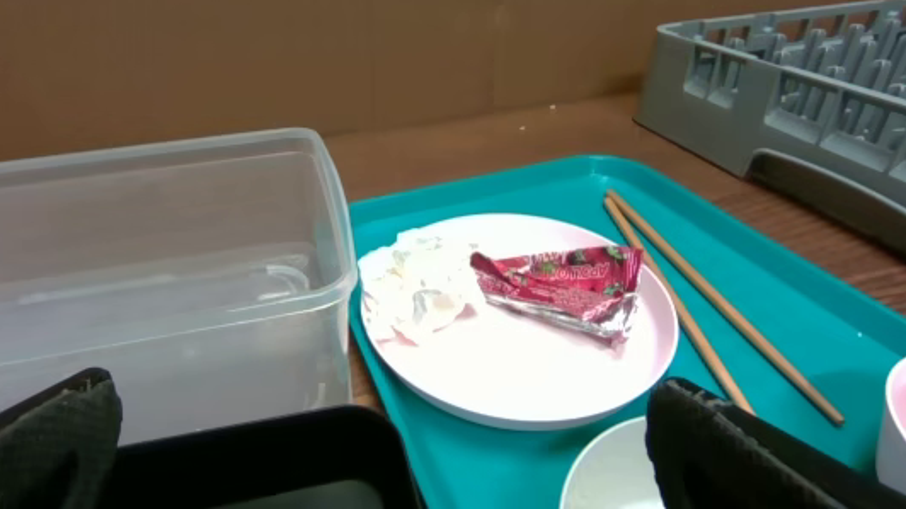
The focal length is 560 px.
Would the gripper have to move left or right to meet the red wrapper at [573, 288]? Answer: right
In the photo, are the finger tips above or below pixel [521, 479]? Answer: above
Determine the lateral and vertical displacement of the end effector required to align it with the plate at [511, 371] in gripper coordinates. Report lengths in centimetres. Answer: 7.0 centimetres right, 14.7 centimetres down
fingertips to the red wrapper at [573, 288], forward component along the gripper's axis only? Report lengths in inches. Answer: 7.9 inches
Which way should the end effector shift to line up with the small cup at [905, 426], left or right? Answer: right
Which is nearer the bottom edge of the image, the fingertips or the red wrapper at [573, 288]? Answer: the fingertips
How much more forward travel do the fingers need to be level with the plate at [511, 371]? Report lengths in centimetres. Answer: 16.5 centimetres
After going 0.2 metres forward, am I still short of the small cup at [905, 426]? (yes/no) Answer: no
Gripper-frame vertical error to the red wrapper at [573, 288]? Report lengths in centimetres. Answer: 11.6 centimetres down
